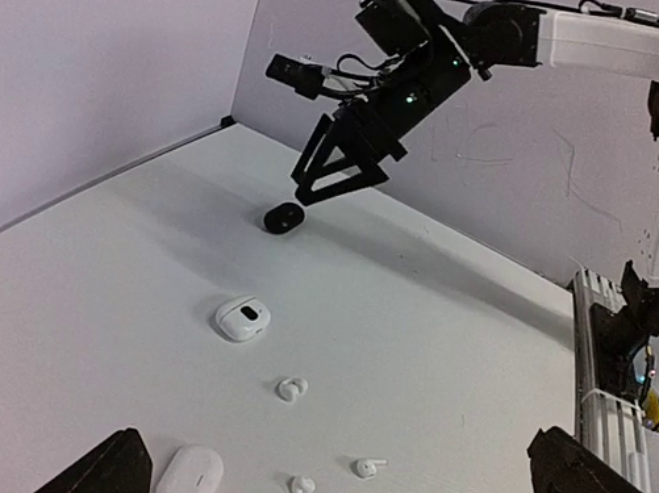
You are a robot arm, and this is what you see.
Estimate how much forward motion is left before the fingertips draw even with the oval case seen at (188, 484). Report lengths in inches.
The forward offset of the oval case seen at (188, 484) from the gripper's fingertips along the tool axis is 4.4 in.
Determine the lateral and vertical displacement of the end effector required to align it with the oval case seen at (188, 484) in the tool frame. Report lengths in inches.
Aiming the tool tip at the oval case seen at (188, 484) without moving forward requires 4.3 in to the left and 7.8 in down.
